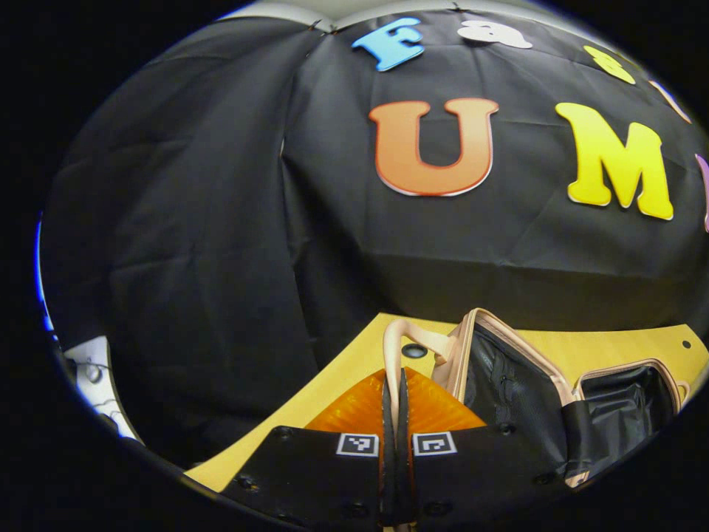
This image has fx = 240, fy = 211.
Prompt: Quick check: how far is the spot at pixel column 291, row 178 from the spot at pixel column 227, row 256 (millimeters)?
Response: It's about 275 millimeters.

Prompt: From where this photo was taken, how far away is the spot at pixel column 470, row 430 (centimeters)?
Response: 5.5 centimeters, roughly.

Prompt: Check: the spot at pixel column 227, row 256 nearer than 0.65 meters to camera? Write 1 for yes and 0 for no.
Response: 1

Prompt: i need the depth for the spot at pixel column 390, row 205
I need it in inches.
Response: Roughly 18.9 inches from the viewpoint.

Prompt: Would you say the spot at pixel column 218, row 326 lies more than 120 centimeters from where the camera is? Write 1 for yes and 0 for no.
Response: 0

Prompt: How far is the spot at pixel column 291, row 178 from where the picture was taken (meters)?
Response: Roughly 0.565 meters.

